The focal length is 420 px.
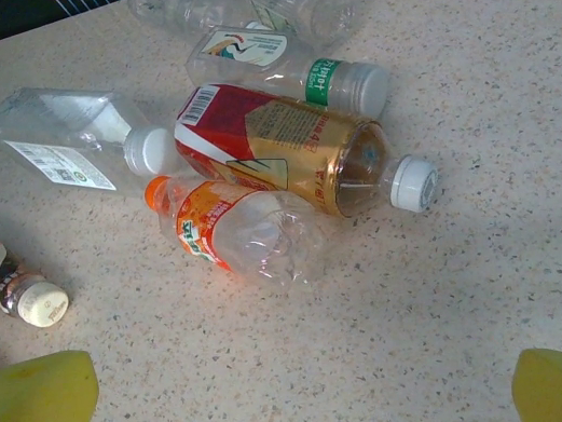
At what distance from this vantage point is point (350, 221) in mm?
287

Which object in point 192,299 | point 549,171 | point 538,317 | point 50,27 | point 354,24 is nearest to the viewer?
point 538,317

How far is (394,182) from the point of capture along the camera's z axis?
0.237 m

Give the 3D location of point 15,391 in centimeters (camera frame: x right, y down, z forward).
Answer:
(-4.5, 3.1, 7.2)

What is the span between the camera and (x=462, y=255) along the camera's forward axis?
24.7cm

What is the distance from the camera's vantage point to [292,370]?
252mm

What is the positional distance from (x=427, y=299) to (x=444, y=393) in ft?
0.168

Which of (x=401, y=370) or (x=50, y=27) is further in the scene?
(x=50, y=27)

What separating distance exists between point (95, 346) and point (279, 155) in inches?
7.92

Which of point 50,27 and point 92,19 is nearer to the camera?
point 92,19

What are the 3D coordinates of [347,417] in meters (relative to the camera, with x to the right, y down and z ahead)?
(0.037, 0.113, 0.228)

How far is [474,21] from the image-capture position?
1.093ft

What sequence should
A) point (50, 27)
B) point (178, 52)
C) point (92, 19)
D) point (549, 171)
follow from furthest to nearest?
point (50, 27)
point (92, 19)
point (178, 52)
point (549, 171)

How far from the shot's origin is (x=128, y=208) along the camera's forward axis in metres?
0.378

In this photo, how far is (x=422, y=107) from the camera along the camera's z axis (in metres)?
0.311

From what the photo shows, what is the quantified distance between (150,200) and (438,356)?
232 mm

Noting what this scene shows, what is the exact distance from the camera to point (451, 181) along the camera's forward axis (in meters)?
0.273

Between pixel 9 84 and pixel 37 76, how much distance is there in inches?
2.10

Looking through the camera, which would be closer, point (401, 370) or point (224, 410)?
point (401, 370)

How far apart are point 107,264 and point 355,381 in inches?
8.90

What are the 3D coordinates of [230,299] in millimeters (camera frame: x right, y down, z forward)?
(-35, 61, 293)

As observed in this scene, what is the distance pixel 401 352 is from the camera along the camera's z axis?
0.234 metres

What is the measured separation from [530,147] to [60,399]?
282mm
